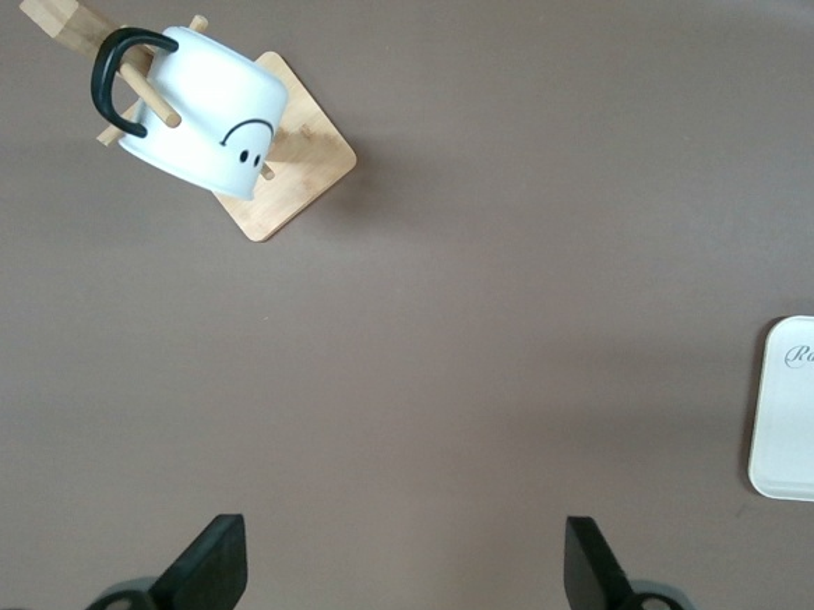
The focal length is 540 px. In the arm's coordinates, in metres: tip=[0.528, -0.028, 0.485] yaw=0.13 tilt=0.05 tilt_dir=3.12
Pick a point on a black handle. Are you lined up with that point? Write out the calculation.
Black handle: pixel (120, 41)
Going straight down, the gripper lands at: (450, 359)
Gap right in the image ~ -0.181 m
Gap up in the image ~ 0.227 m
Image right, in the arm's axes = (cos(yaw), sin(yaw)) = (cos(0.13), sin(0.13)) = (0.992, 0.130)
Image up, in the arm's axes = (-sin(yaw), cos(yaw)) = (-0.130, 0.992)
Move = gap right * image right + gap up * image up = -0.181 * (0.992, 0.130) + 0.227 * (-0.130, 0.992) = (-0.209, 0.202) m
Target = tip + move = (0.528, -0.028) + (-0.209, 0.202) = (0.319, 0.174) m
Distance to move = sqrt((-0.209)**2 + 0.202**2) = 0.291 m
Lined up (within 0.02 m)? 0.291 >= 0.02, so no
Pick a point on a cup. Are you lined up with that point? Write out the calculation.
Cup: pixel (229, 101)
Going straight down, the gripper lands at: (450, 359)
Gap right in the image ~ -0.132 m
Gap up in the image ~ 0.204 m
Image right, in the arm's axes = (cos(yaw), sin(yaw)) = (cos(0.13), sin(0.13)) = (0.992, 0.130)
Image up, in the arm's axes = (-sin(yaw), cos(yaw)) = (-0.130, 0.992)
Move = gap right * image right + gap up * image up = -0.132 * (0.992, 0.130) + 0.204 * (-0.130, 0.992) = (-0.157, 0.185) m
Target = tip + move = (0.528, -0.028) + (-0.157, 0.185) = (0.371, 0.157) m
Distance to move = sqrt((-0.157)**2 + 0.185**2) = 0.243 m
Lined up (within 0.02 m)? 0.243 >= 0.02, so no
